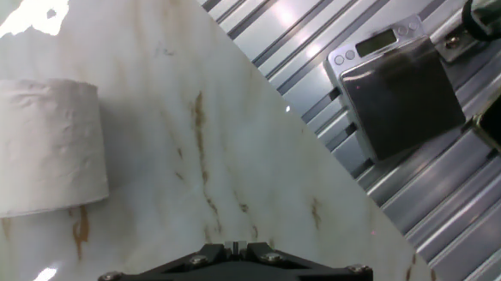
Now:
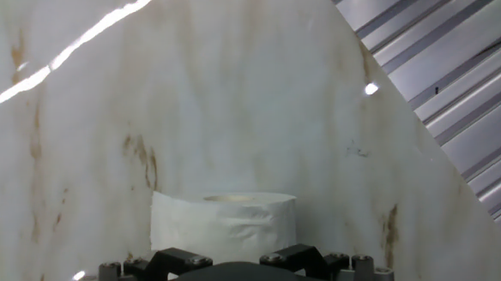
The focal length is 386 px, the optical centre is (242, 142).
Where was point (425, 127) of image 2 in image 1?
[219, 25]
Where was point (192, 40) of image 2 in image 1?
out of view
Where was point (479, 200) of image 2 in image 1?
[268, 81]
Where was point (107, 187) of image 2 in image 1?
out of view
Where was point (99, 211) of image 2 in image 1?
out of view
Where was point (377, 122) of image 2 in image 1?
[178, 24]
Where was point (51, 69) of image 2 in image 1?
out of view
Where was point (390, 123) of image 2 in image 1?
[189, 25]
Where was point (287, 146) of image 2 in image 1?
[105, 53]
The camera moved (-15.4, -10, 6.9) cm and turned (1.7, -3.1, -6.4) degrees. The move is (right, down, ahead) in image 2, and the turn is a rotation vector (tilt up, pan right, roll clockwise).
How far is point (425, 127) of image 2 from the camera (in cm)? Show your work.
In image 1: (219, 25)
Lens distortion: small
With the camera's turn undone = (219, 25) rotated by (-1.7, 3.1, 6.4) degrees = (252, 37)
Parallax in x = 252 − 425 = -173 px
Pixels from centre = 252 − 242 = 10 px
Depth = (focal length × move right − pixels from centre × move ahead) ÷ parallax = (386 × (-15.4) − 10 × 6.9) ÷ (-173) = (-5944.4 − 69) ÷ (-173) = -6013.4 ÷ (-173) = 34.8 cm
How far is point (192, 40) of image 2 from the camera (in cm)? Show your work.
In image 1: out of view, so can't triangulate
Estimated depth ≈ 36.0 cm
